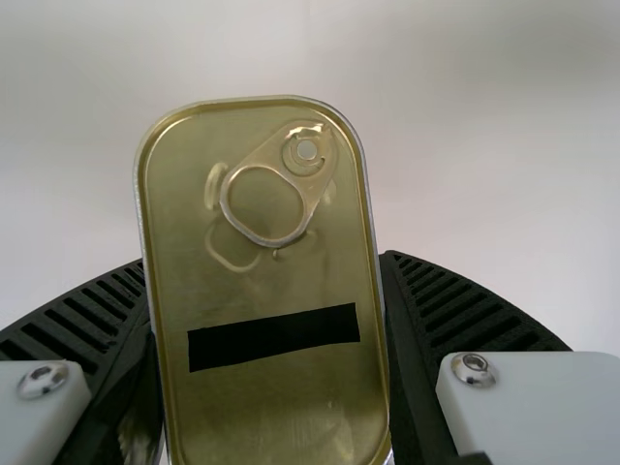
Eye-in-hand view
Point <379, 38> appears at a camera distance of 0.29 m.
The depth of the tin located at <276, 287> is 0.09 m.
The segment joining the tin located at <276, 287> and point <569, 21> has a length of 0.38 m.
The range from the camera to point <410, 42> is 0.30 m.
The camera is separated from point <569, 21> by 0.32 m.
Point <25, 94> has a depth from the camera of 0.25 m.
